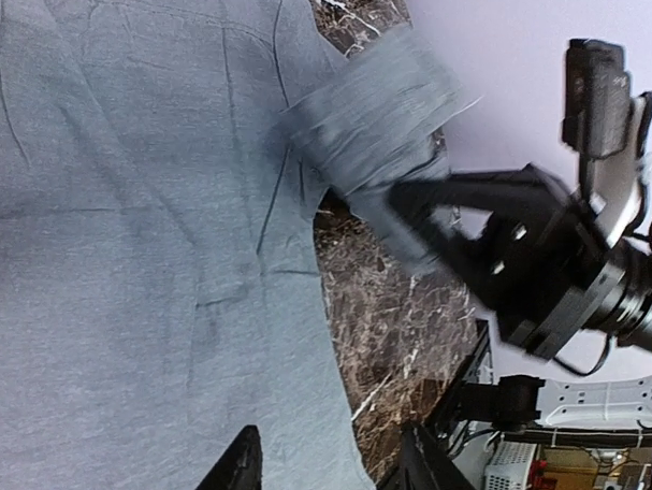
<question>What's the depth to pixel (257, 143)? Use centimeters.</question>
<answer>It's 27.4 centimeters away.</answer>
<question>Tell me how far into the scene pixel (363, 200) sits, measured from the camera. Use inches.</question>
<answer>It's 7.0 inches away.</answer>
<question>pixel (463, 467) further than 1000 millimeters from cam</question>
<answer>no</answer>
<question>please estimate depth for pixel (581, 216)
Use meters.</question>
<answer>0.144 meters, roughly.</answer>
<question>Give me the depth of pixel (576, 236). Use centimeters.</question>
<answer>The depth is 13.9 centimeters.</answer>
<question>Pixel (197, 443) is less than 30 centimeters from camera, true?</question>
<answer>yes</answer>
